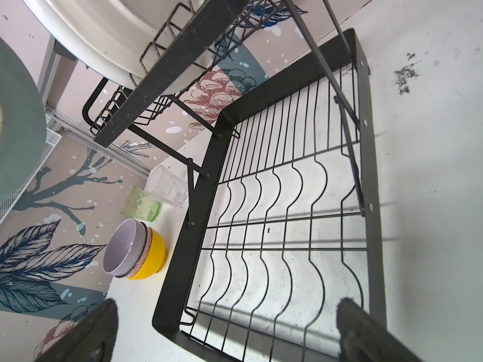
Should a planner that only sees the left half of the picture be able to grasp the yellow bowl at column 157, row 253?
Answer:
yes
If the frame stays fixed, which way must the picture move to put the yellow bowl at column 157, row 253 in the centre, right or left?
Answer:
right
